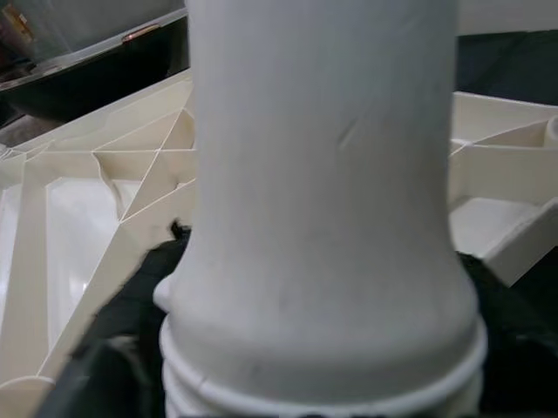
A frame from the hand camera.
Operator: Where along the depth axis is the point at (411, 305), counting from the camera? Roughly is fine.
Robot: Roughly 6 centimeters
Operator: What's the 3D distance the point at (64, 303) to the point at (135, 292)? Roughly is fine.
Robot: Roughly 15 centimeters
Operator: Work out how far the point at (167, 273) is from the camera's viewpoint. Roughly is fine.
Robot: Roughly 7 centimeters
Operator: Quick one: depth of the point at (432, 97)? Roughly is fine.
Robot: Roughly 6 centimeters
Operator: Verify: the point at (135, 292) has smaller depth from the camera than the point at (64, 303).
Robot: Yep
Operator: how far is it the point at (432, 97) to the point at (51, 223)
Roughly is fine.
Robot: Roughly 29 centimeters
Operator: Give me the difference in range between the point at (51, 223) and the point at (305, 391), the first being farther. Roughly is fine.
Robot: Roughly 21 centimeters
